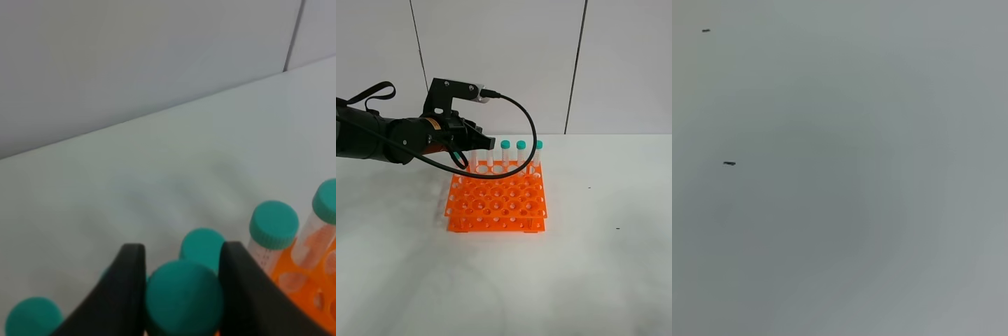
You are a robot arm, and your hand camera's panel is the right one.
distance from camera to the spot at (831, 238) = 13.2 in
camera-to-spot at (942, 25) distance = 17.3 in
dist the spot at (775, 309) to the spot at (698, 115) = 5.2 in
the spot at (698, 115) z distance from camera = 14.6 in
the spot at (910, 269) depth estimate = 13.1 in
